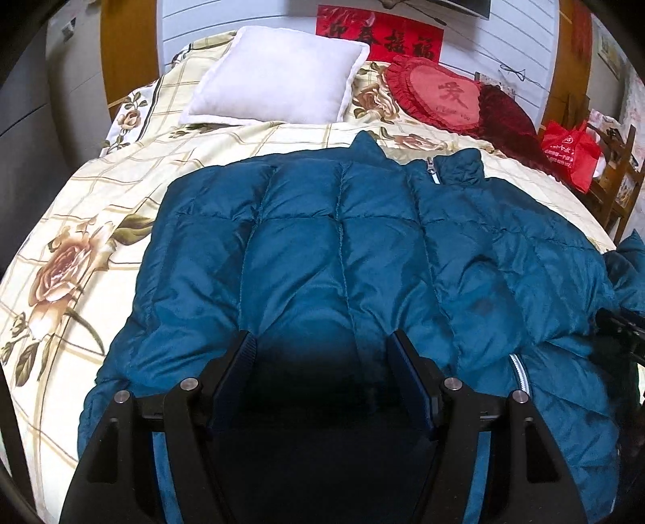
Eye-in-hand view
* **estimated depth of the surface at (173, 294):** 4.7 inches
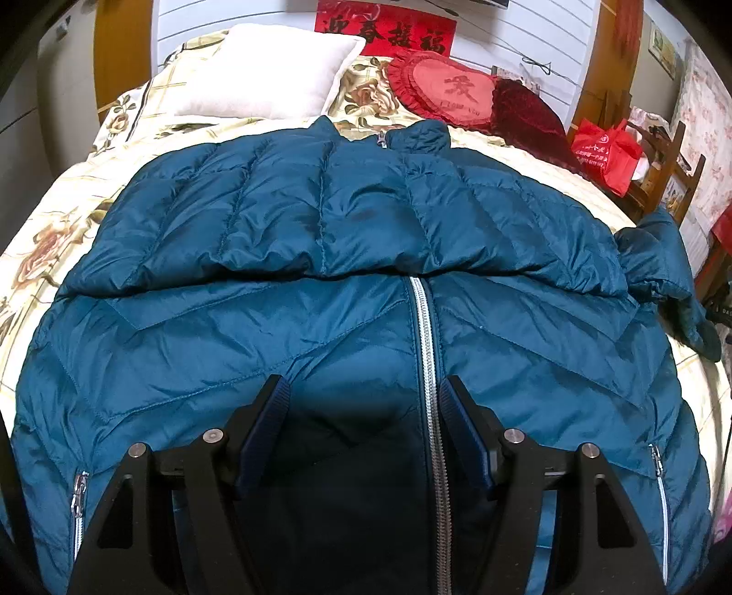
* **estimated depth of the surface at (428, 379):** 4.8 inches
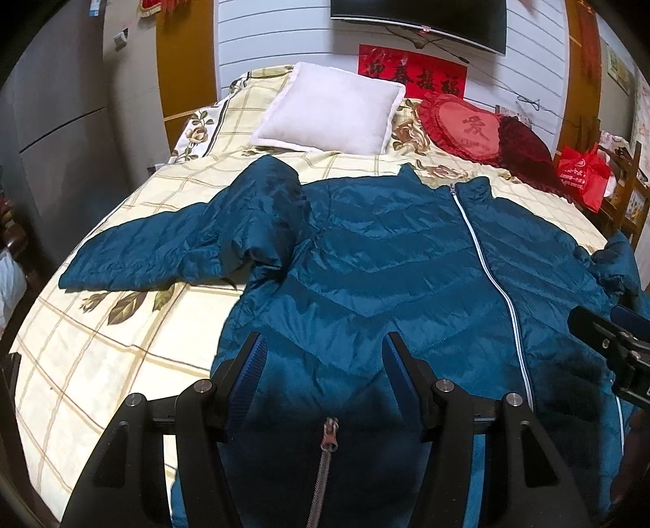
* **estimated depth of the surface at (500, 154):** 30.3 inches
